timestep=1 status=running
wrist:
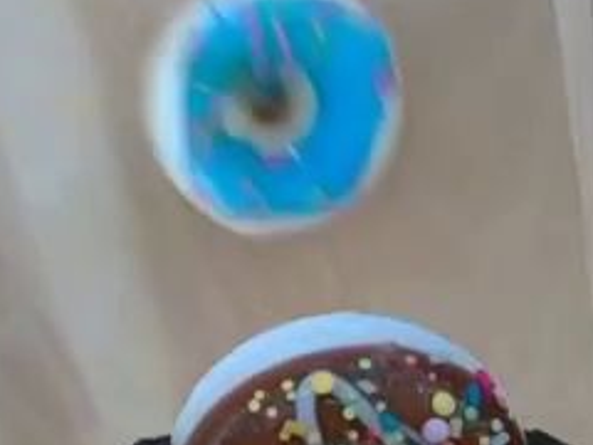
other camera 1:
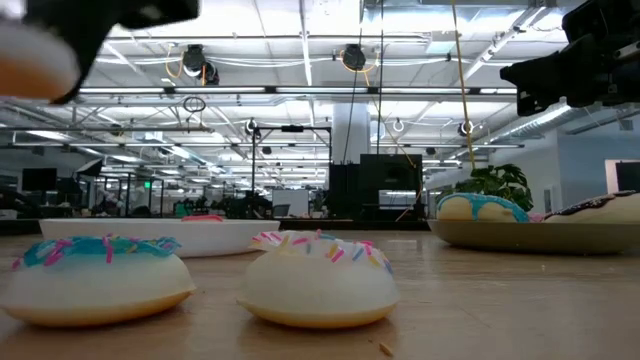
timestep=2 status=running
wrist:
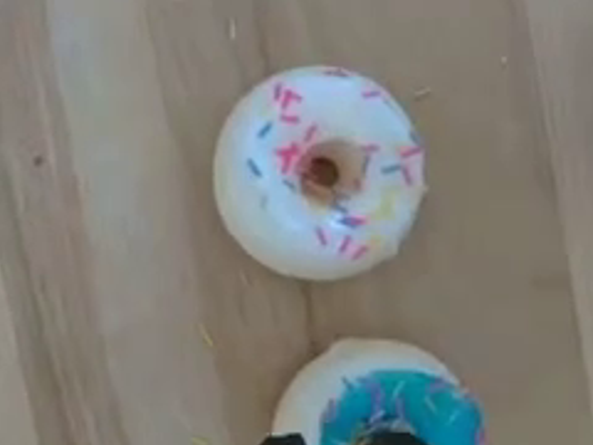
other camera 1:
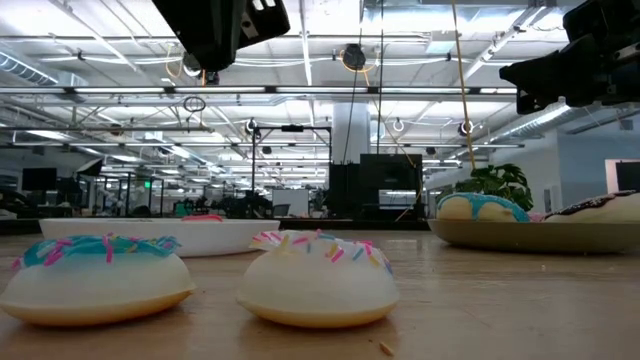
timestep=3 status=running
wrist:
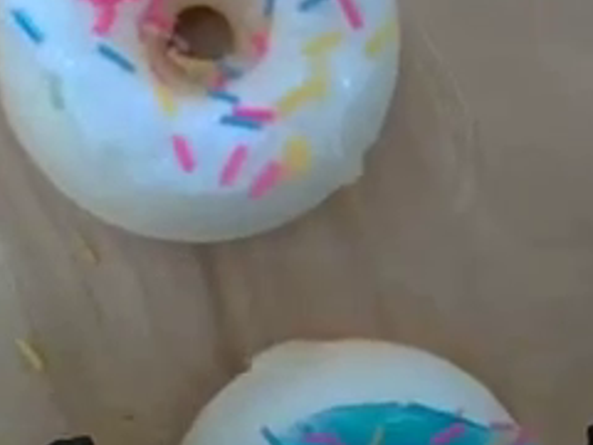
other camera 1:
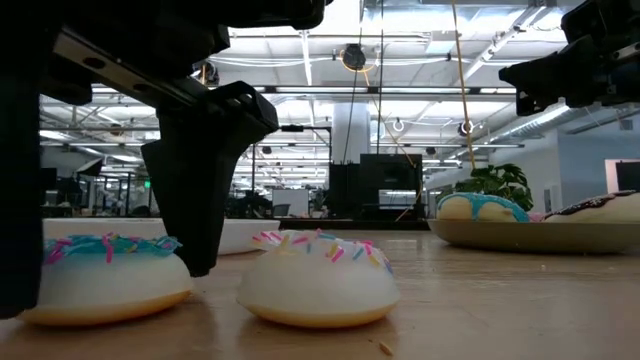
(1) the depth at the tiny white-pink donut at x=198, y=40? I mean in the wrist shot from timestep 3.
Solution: 9.7 cm
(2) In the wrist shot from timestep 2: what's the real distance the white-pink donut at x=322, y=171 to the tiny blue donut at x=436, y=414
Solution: 6.2 cm
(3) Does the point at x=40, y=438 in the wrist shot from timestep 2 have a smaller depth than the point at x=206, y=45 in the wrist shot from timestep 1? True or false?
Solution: False
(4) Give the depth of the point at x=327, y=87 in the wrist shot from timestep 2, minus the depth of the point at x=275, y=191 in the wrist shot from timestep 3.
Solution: 9.6 cm
